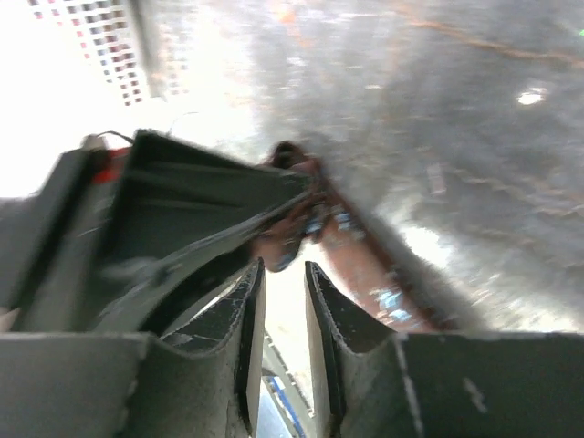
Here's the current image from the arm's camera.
(1) Depth reading at point (228,362)? Tell me briefly.
Solution: Approximately 82 millimeters.
(2) Tell me if point (213,370) is farther away than point (286,259). Reply YES or NO.
Solution: NO
(3) Could you check if point (88,315) is closer to the camera than 50 millimeters? Reply YES or NO.
Solution: NO
(4) Depth to point (172,132), please. Tell me briefly.
Solution: Roughly 427 millimeters.
(5) What distance separates point (547,63) from the camera? Answer in a sentence.
Solution: It's roughly 80 millimeters from the lens.
(6) please estimate depth for point (575,148)
Tell me briefly.
Solution: Estimated at 81 millimeters.
(7) need distance point (547,63) to point (228,362)
Answer in a sentence.
Solution: I get 100 millimeters.
